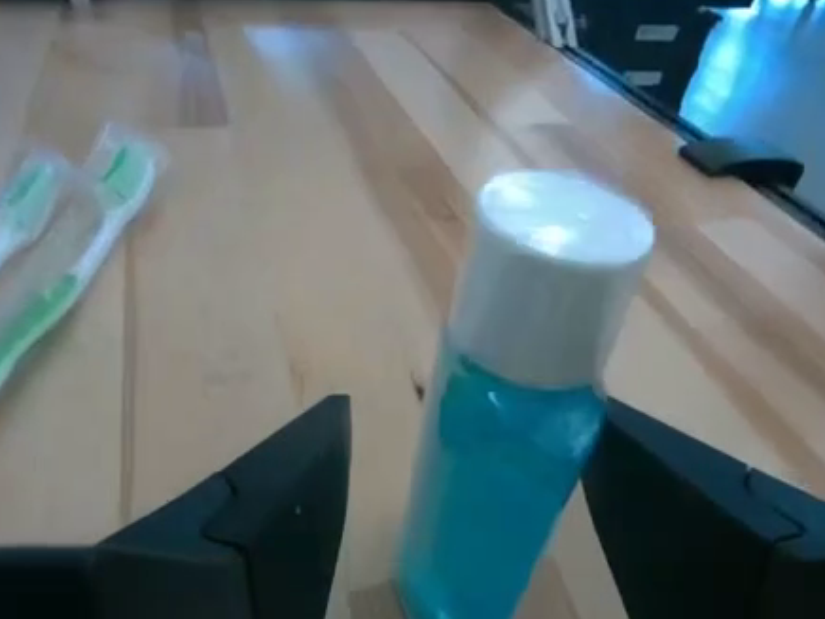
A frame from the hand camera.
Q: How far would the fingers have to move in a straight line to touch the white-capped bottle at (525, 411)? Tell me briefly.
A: 0.031m away.
